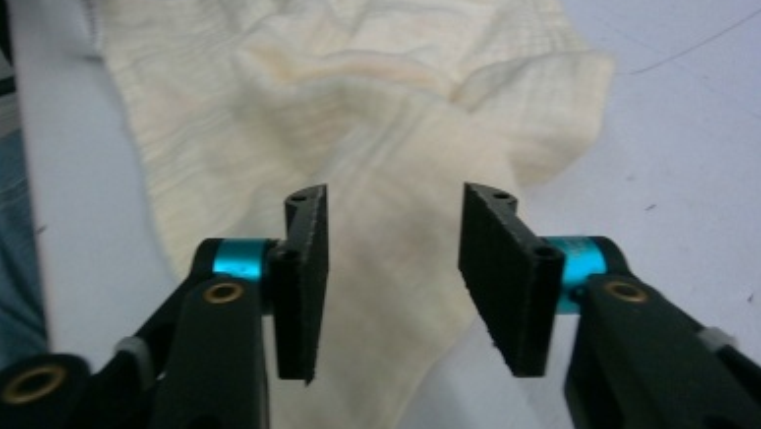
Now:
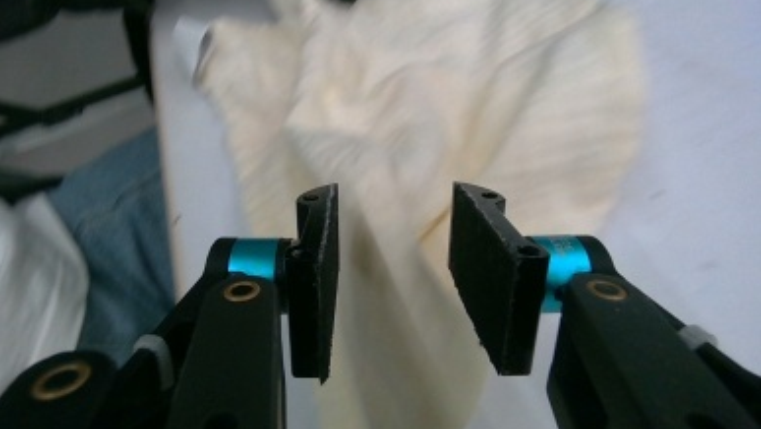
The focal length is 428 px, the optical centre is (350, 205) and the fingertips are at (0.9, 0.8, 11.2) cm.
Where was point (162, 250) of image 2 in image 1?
[38, 268]
